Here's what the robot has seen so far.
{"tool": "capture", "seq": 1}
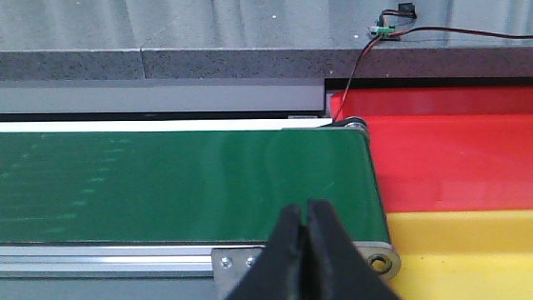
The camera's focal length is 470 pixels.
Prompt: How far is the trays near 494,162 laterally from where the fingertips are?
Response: Right 19.7 centimetres

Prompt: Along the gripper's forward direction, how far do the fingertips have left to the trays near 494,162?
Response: 34.9 centimetres

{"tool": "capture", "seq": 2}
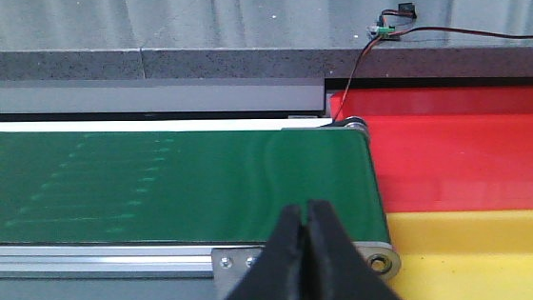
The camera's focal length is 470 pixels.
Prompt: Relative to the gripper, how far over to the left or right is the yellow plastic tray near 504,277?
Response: Right 14.5 centimetres

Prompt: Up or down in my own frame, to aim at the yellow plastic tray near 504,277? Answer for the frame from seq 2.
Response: Down

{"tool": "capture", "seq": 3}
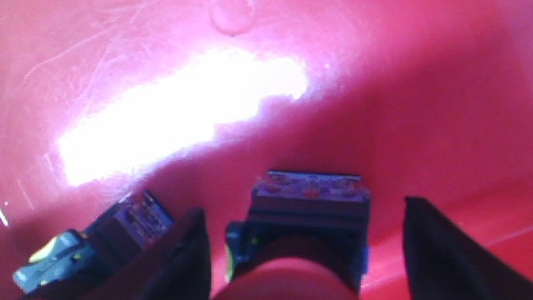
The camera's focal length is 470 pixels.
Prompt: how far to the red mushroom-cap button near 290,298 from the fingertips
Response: 3.2 centimetres

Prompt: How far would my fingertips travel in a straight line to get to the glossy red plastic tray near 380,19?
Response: 7.5 centimetres

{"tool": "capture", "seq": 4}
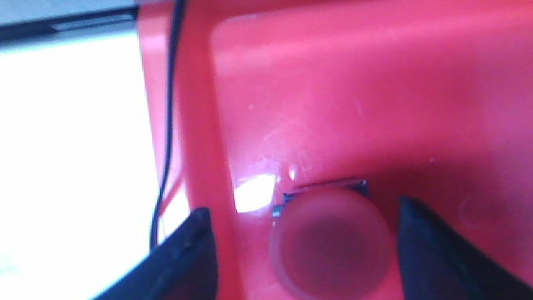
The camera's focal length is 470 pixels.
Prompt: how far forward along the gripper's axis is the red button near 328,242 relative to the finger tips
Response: 2.2 centimetres

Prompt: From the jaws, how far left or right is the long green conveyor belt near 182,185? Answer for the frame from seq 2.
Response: Left 9.3 centimetres

